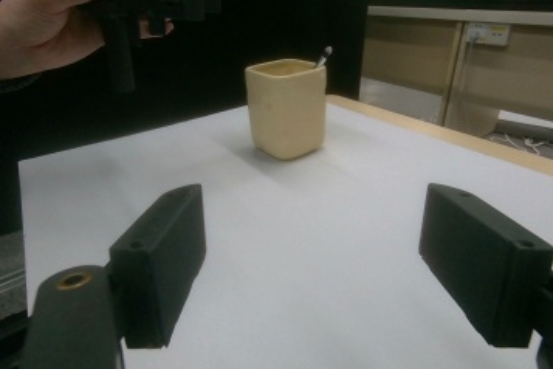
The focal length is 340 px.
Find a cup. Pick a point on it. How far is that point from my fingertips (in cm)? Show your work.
Where the fingertips would meet: at (309, 202), depth ~ 11.2 cm
Cup: at (287, 84), depth ~ 38.8 cm
Forward = object depth - fingertip depth = 38.8 - 11.2 = 27.6 cm
Right of the fingertips ~ -0.4 cm
Down from the fingertips ~ -12.0 cm
Total distance = sqrt(forward**2 + right**2 + down**2) = sqrt(27.6**2 + (-0.4)**2 + (-12.0)**2) = 30.1 cm
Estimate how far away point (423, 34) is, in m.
1.709
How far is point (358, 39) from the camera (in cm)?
135.7
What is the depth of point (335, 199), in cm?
36.4
